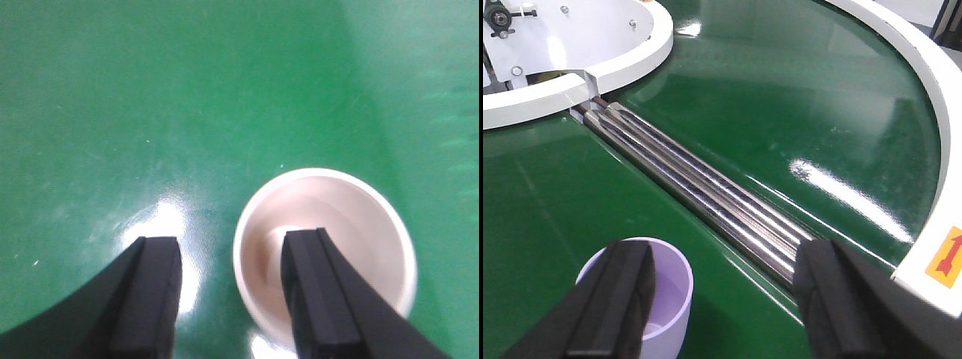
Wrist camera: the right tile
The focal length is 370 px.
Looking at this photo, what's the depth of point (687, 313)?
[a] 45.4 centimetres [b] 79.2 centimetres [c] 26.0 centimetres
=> [c] 26.0 centimetres
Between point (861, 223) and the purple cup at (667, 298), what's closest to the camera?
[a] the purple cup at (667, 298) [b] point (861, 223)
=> [a] the purple cup at (667, 298)
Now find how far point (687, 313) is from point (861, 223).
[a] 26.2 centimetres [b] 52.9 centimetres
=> [a] 26.2 centimetres
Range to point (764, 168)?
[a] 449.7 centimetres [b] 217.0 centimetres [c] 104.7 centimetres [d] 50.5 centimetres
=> [d] 50.5 centimetres
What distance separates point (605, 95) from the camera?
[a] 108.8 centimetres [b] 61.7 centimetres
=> [b] 61.7 centimetres
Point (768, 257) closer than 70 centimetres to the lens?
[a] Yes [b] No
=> [a] Yes
